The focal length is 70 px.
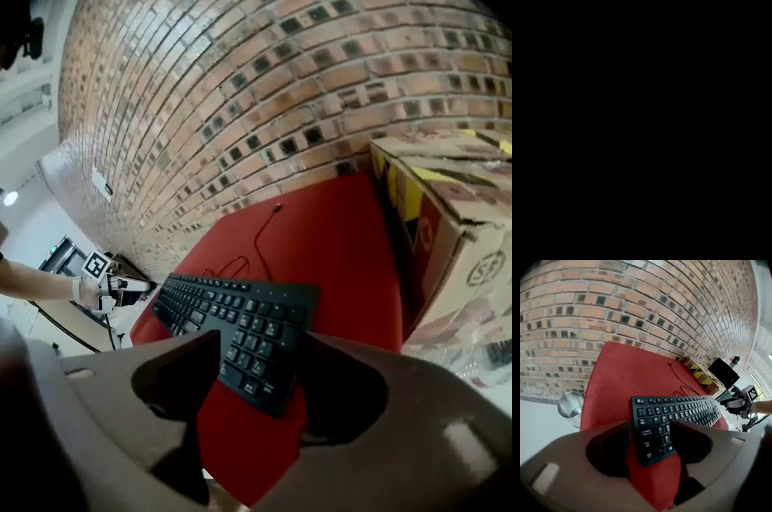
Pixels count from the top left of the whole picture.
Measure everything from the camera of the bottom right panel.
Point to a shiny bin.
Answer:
[570, 406]

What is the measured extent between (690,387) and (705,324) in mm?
549

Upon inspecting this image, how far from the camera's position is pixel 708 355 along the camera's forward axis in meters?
0.679

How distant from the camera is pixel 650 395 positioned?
0.213m

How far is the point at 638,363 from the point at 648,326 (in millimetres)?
246

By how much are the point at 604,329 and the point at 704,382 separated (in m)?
0.721

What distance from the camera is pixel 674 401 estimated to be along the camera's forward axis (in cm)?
19.3

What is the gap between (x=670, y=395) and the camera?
0.246m

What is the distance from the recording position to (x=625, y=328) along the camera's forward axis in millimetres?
333

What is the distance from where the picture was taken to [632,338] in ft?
1.267

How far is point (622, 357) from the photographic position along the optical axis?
294mm

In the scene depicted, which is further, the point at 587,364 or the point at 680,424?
the point at 587,364

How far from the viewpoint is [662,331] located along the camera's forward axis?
1.286 ft

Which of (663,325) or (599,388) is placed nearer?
(599,388)

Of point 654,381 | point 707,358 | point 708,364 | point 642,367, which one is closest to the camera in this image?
point 654,381

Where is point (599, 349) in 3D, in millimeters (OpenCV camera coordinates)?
(-277, -209, 375)

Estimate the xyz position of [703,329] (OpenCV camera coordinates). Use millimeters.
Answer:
(459, -459, 411)

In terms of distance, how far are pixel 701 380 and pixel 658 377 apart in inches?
16.70
